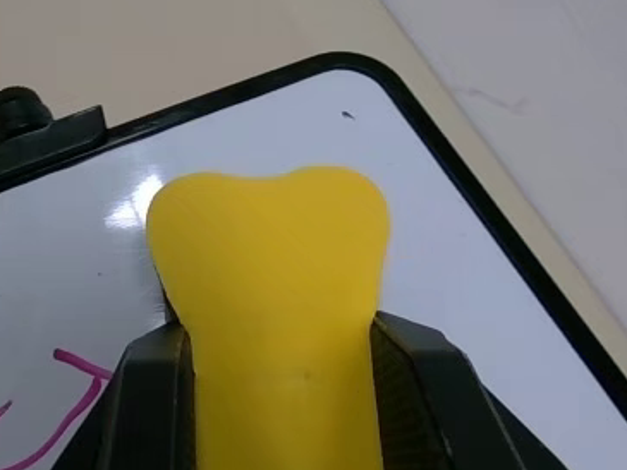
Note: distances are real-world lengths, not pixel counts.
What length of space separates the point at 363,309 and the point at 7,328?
0.192 feet

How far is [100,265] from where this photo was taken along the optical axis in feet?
0.373

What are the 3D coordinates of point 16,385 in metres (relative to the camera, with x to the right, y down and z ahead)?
(-0.048, 0.024, 0.103)

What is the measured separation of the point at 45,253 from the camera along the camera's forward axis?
4.43 inches

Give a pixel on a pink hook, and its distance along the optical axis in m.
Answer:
(35, 457), 0.099 m

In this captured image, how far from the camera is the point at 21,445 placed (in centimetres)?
10.0

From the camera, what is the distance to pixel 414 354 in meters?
0.083

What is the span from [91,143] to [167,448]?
2.95 inches

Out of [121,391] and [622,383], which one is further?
[622,383]

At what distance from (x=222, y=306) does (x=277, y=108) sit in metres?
0.049

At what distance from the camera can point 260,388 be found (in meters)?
0.091

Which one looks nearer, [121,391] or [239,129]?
[121,391]

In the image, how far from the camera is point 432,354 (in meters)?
0.084

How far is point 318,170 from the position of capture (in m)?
0.106

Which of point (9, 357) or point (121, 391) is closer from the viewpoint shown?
point (121, 391)

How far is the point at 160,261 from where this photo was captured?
0.321ft

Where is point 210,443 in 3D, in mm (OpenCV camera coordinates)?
(-13, 28, 87)

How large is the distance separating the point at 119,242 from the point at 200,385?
3.6cm
